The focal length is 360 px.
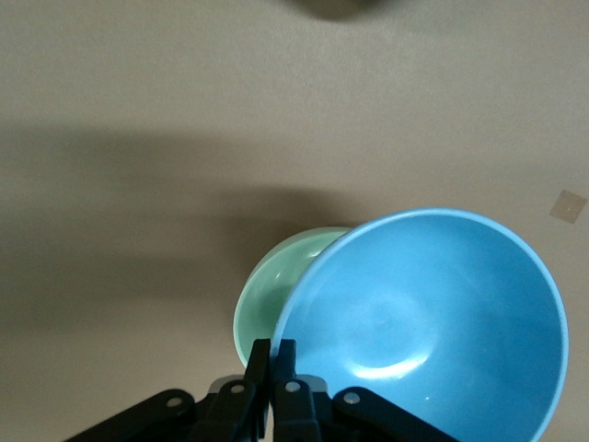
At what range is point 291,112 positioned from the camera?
9.58 inches

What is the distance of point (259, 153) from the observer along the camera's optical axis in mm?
249

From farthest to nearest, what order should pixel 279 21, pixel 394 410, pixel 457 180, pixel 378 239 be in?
pixel 457 180 > pixel 279 21 > pixel 378 239 > pixel 394 410

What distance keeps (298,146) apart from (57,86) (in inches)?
6.08

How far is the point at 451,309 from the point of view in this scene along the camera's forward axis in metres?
0.180

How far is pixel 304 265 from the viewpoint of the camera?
23.3 cm

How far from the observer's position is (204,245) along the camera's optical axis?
0.263 m

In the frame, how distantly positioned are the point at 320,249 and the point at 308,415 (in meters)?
0.138

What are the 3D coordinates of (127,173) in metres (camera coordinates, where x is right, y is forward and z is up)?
(-0.114, 0.238, 0.034)

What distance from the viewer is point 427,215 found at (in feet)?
0.510

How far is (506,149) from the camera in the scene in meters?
0.279

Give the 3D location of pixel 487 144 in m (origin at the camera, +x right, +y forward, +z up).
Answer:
(0.147, 0.274, 0.063)

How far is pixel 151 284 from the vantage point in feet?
0.872

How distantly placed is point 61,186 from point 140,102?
7.7 cm

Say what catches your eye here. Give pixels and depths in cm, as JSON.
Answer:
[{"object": "mint-green bowl", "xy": [271, 290], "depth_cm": 23.3}]

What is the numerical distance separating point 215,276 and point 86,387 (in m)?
0.141

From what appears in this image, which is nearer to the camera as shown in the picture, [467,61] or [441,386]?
[441,386]

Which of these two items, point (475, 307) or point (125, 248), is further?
point (125, 248)
